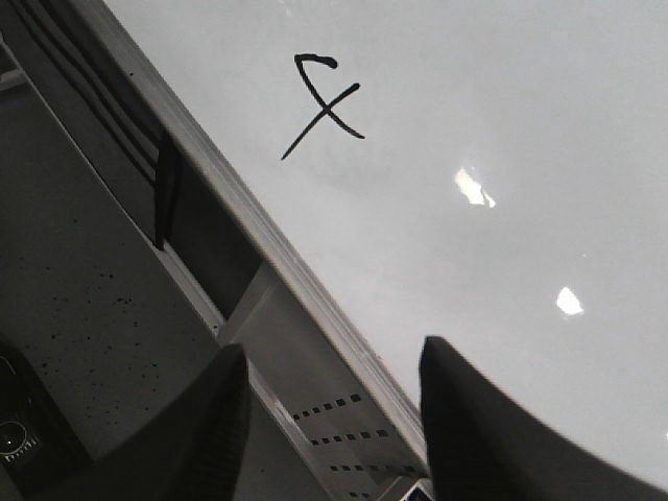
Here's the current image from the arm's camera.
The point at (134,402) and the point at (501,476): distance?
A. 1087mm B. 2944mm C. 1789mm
A. 1087mm
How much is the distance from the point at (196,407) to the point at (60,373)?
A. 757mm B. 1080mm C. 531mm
B. 1080mm
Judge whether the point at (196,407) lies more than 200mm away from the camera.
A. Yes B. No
B. No
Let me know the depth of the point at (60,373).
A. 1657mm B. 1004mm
B. 1004mm
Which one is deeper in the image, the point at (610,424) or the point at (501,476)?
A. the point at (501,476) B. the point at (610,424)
B. the point at (610,424)
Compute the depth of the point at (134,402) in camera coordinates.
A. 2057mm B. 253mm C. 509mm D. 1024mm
D. 1024mm
